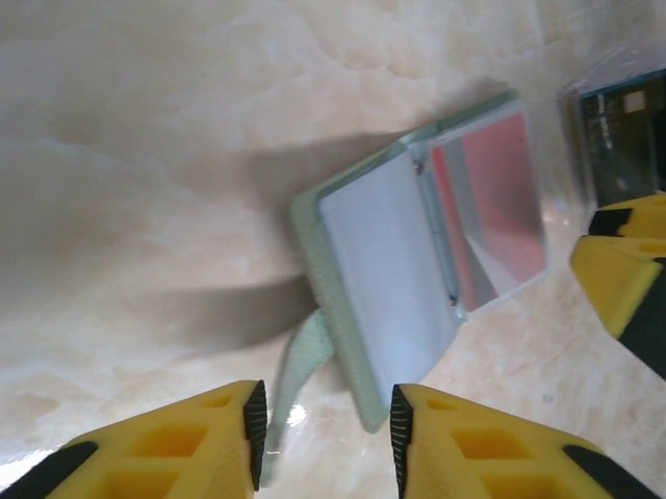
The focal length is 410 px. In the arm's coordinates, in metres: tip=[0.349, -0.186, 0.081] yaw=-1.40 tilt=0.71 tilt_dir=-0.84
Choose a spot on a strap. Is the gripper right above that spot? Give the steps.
Strap: at (310, 347)
Spot straight below the gripper: (221, 332)
Gap right in the picture: about 0.034 m
Gap up in the picture: about -0.010 m
Picture right, in the arm's axes = (cos(yaw), sin(yaw)) = (cos(-1.40), sin(-1.40)) = (0.170, -0.985)
Picture up, in the arm's axes = (-sin(yaw), cos(yaw)) = (0.985, 0.170)
Move = gap right * picture right + gap up * picture up = 0.034 * (0.170, -0.985) + (-0.010) * (0.985, 0.170) = (-0.004, -0.035) m
Goal = tip + move = (0.349, -0.186) + (-0.004, -0.035) = (0.345, -0.221) m
Length of the move = sqrt((-0.004)^2 + (-0.035)^2) = 0.035 m
Lined up (within 0.02 m)? 0.035 >= 0.02, so no
